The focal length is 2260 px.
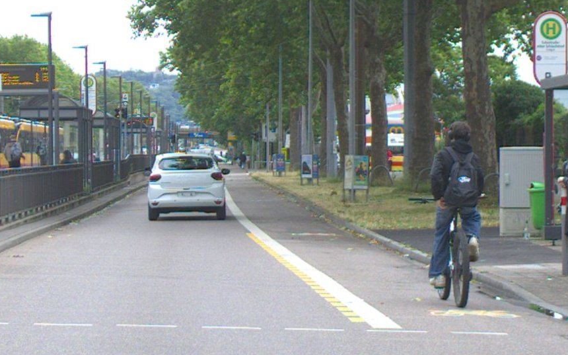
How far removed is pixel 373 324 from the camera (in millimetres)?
19829

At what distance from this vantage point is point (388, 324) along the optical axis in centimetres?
1967

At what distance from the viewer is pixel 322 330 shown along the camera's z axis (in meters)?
18.8

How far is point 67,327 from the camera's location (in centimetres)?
1861
